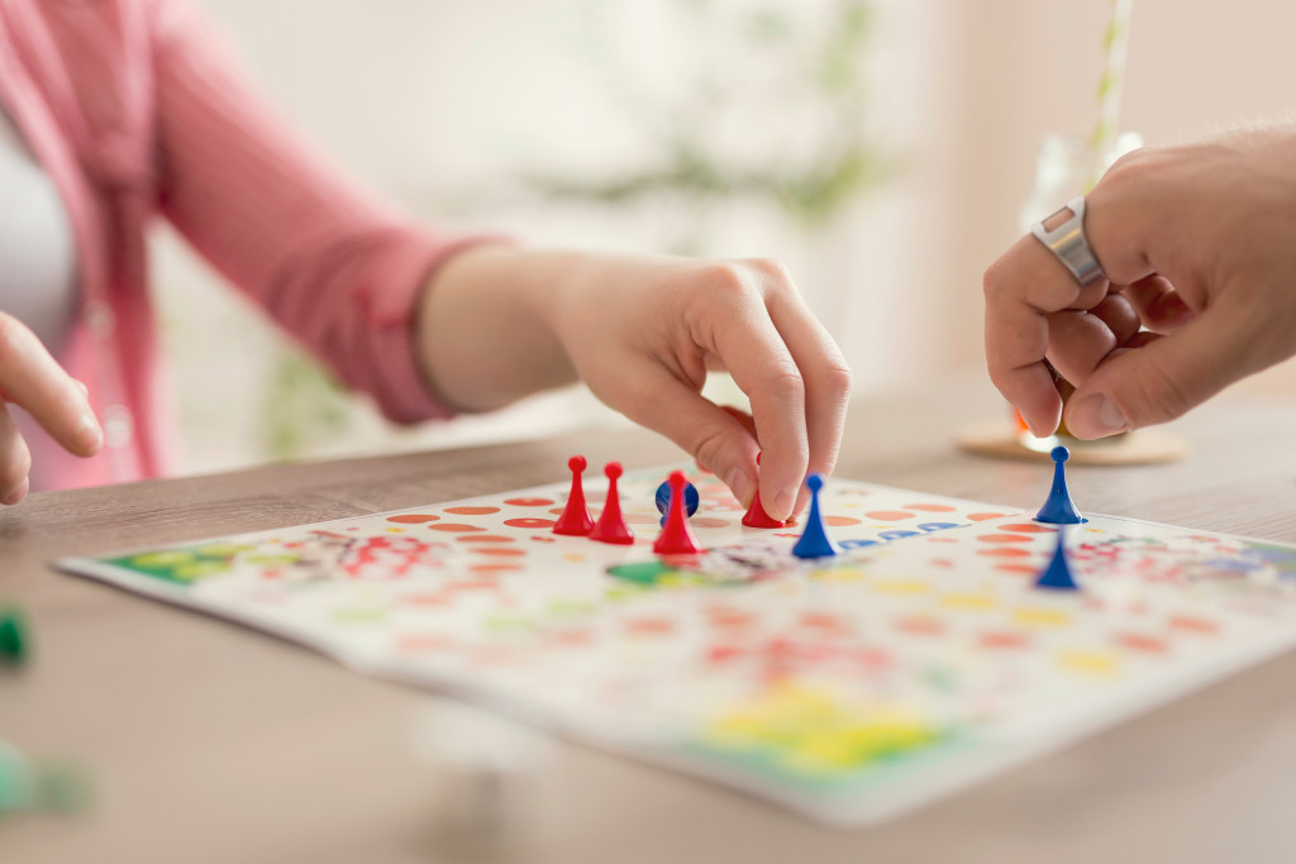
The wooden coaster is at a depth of 73.4 centimeters.
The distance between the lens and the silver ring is 55.5 centimeters.
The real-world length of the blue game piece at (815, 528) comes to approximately 2.4 centimeters.
